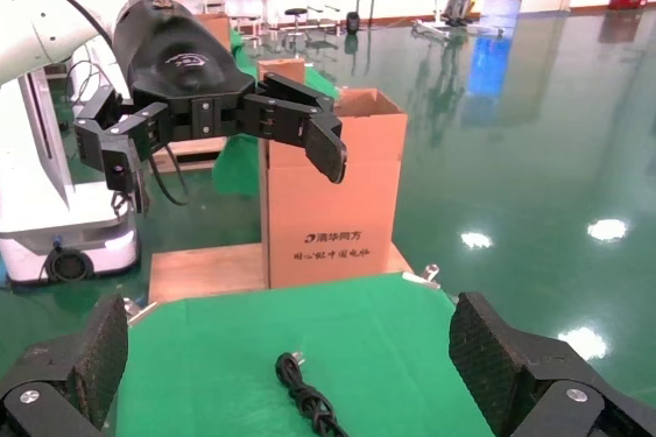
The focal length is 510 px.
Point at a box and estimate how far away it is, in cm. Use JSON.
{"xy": [326, 219], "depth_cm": 160.5}
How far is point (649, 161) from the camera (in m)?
3.048
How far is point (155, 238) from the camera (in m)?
2.584
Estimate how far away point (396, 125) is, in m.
1.445
